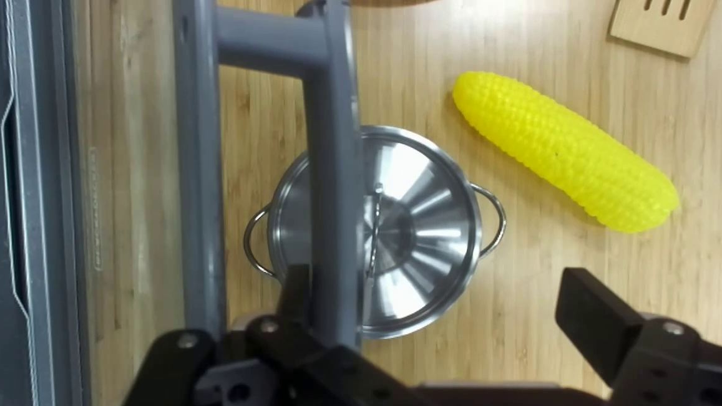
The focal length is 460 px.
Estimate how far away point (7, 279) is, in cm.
25.5
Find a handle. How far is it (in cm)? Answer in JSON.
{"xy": [501, 231], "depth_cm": 31.6}
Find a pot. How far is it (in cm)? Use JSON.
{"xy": [424, 256], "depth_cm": 25.9}
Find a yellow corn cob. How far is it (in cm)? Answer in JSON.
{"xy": [626, 194], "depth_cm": 27.6}
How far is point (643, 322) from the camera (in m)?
0.120
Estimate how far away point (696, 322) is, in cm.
32.2
